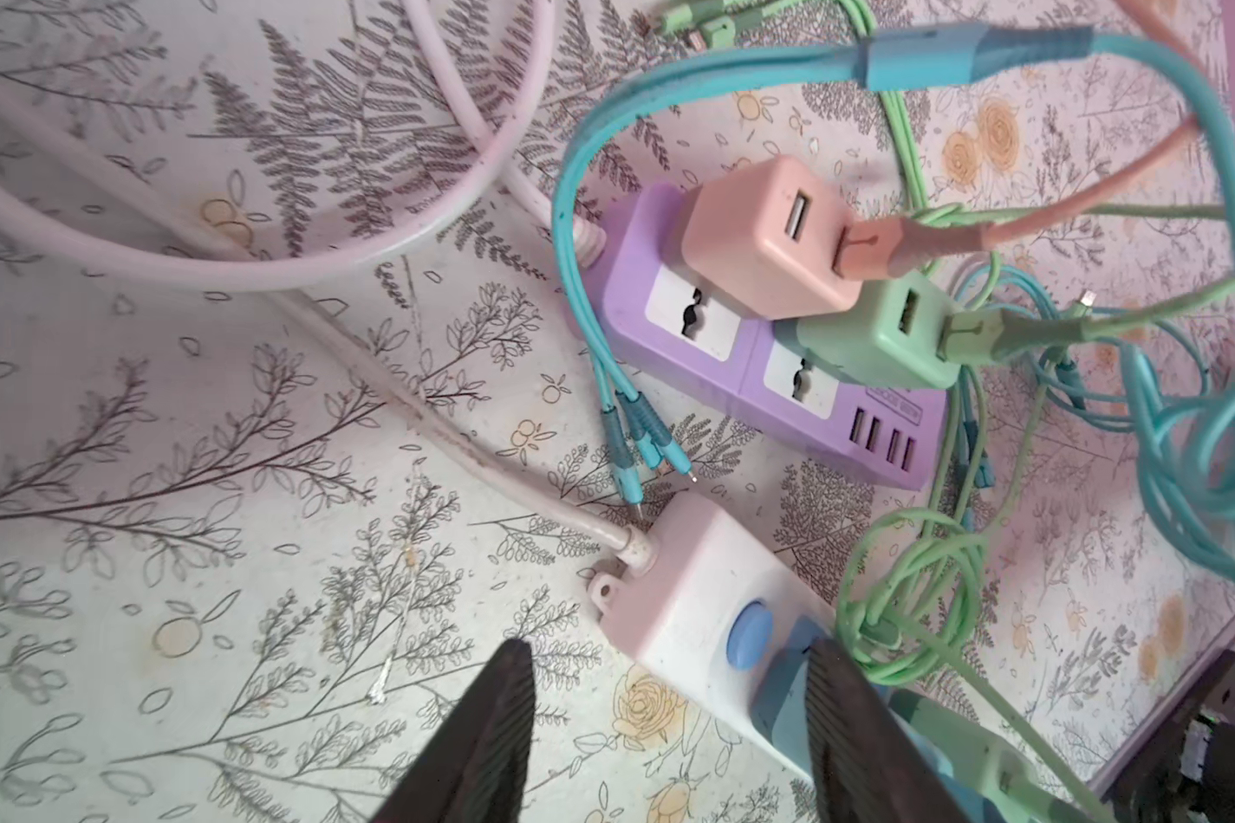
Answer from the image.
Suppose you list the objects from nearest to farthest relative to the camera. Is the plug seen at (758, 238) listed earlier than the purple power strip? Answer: yes
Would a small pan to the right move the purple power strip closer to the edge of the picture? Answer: no
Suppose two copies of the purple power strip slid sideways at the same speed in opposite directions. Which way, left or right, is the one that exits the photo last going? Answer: left
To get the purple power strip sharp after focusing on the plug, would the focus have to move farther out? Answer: yes
